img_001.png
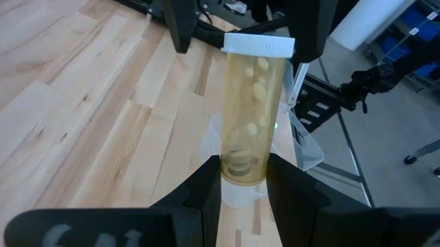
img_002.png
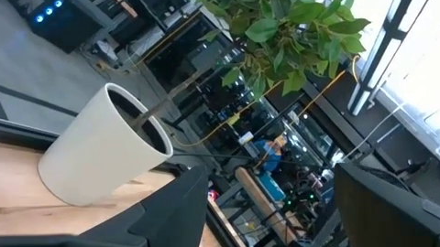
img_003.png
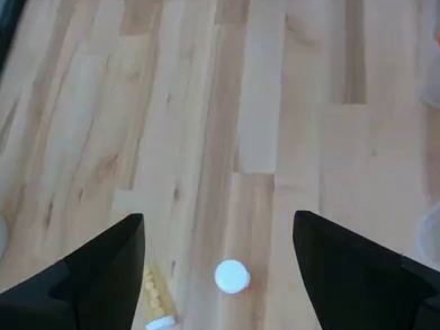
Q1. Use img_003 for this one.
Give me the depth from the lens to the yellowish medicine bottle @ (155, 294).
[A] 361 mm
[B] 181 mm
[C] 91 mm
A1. A

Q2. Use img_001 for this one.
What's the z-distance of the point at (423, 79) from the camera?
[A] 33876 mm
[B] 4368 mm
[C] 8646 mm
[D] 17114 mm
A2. B

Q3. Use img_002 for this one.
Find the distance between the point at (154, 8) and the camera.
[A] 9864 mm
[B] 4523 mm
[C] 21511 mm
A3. B

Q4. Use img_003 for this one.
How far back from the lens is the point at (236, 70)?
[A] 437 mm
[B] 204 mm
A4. A

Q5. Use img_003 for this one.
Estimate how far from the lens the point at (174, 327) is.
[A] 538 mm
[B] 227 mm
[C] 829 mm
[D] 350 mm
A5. D

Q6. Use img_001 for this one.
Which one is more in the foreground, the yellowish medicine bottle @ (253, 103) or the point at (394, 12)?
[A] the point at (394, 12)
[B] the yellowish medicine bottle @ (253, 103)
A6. B

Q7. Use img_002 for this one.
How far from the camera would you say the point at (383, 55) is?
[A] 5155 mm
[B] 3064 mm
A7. B

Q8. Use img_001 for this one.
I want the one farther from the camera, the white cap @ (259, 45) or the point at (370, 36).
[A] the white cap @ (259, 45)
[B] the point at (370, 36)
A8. B

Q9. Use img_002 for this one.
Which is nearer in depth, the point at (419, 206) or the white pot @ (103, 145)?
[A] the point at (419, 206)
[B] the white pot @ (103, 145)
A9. A

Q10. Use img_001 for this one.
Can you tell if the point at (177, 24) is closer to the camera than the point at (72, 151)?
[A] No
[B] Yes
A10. B

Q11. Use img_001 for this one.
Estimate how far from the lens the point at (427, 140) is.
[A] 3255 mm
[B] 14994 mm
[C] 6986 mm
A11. A

